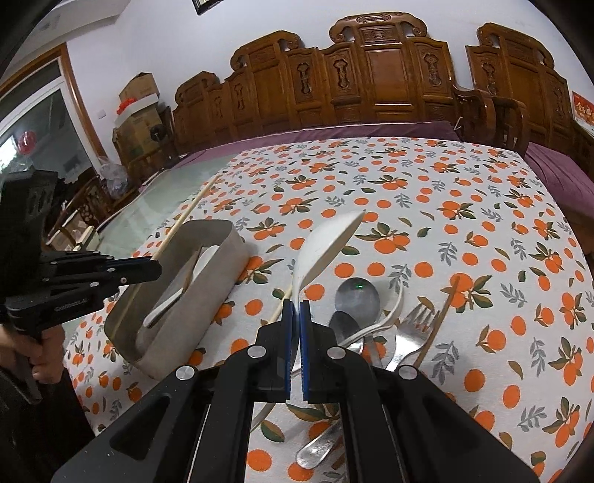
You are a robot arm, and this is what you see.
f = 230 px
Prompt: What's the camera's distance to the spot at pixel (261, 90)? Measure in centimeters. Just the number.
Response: 116.4

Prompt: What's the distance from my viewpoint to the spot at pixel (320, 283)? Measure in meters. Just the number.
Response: 0.240

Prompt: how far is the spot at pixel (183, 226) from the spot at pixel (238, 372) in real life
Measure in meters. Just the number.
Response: 0.302

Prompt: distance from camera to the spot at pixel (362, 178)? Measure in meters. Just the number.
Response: 0.374

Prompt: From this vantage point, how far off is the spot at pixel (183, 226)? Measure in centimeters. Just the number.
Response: 31.7

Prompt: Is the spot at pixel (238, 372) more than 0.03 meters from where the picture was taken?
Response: Yes.

